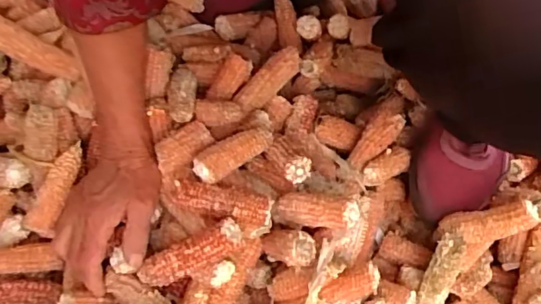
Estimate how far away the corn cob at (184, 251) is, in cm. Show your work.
Edges: (140, 280), (241, 230)
Real size ~ 10.4 cm
Size in the image = sqrt((241 - 140)**2 + (280 - 230)**2) = 113 px
Focal length ~ 530 px
Depth = focal length * real size / size in the image = 530 * 10.4 / 113 = 48.8 cm
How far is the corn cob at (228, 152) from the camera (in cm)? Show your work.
Edges: (197, 176), (268, 129)
Real size ~ 8.3 cm
Size in the image = sqrt((268 - 197)**2 + (176 - 129)**2) = 85 px
Depth = focal length * real size / size in the image = 530 * 8.3 / 85 = 51.8 cm
